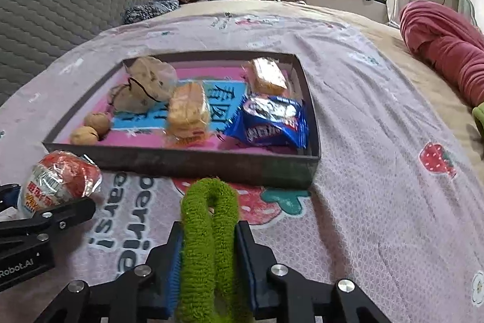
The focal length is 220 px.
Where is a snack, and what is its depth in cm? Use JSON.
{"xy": [265, 120], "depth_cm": 19.3}
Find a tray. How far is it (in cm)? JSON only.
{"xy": [136, 138], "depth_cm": 23.8}
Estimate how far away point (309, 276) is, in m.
0.120
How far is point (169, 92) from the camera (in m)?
0.263
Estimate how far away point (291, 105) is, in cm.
20.8
